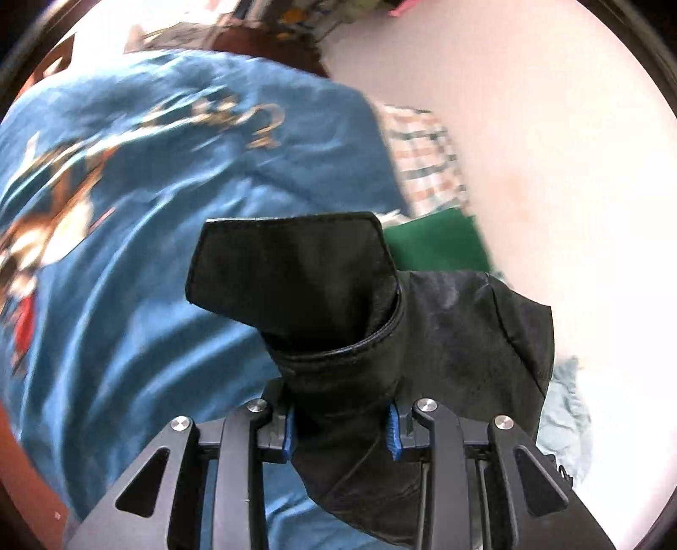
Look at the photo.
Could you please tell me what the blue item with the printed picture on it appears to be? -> A piece of blue printed fabric
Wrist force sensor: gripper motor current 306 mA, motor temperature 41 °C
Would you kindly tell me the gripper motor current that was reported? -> The reported gripper motor current is 306 mA.
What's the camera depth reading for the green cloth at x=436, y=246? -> 46.7cm
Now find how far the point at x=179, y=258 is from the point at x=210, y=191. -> 10.3cm
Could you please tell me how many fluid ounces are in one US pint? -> There are 16 US fluid ounces in one US pint.
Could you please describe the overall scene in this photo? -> A two-fingered gripper is holding up a dark, leather-like item in front of the camera. Behind it are a large blue cloth with a printed design, some green and checked fabric, and a pale plain surface. The view is wide-angle, with dark curved edges at the corners.
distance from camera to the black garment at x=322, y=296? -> 7.4cm
